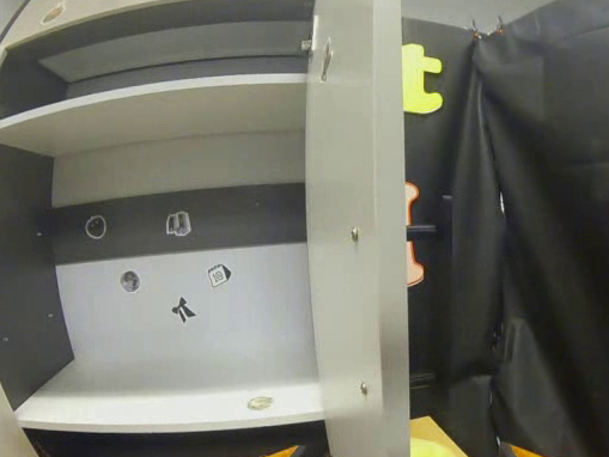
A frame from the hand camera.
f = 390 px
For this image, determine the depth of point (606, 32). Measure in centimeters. 51.7 centimeters
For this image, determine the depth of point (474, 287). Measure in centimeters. 91.8 centimeters
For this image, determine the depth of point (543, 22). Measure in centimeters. 69.9 centimeters
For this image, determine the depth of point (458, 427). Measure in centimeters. 87.7 centimeters
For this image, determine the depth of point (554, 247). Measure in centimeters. 73.7 centimeters
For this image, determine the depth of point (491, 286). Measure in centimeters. 91.3 centimeters
